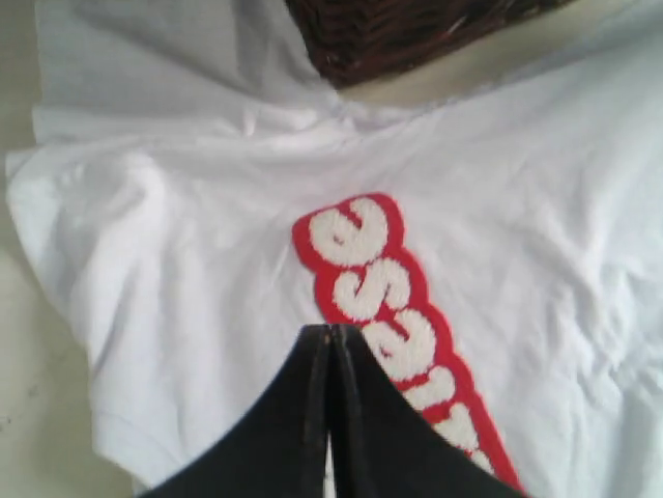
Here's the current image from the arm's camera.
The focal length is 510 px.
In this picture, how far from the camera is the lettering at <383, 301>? Its depth is about 11.2 inches.
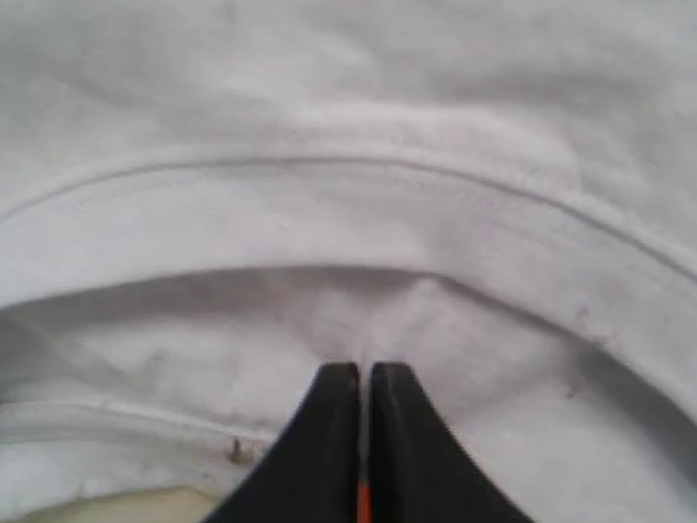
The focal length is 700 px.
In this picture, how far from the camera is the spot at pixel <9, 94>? Its depth is about 4.8 inches.
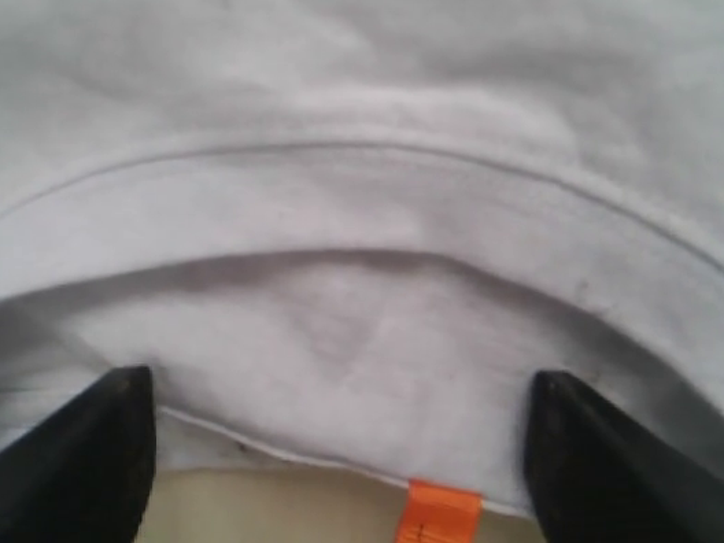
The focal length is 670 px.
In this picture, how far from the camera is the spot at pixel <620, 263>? Its depth is about 4.1 inches.
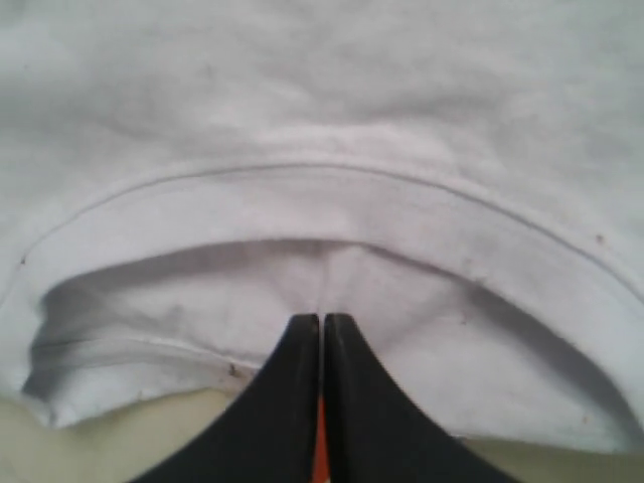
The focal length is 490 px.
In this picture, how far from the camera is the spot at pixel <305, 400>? Its depth is about 3.2 inches.
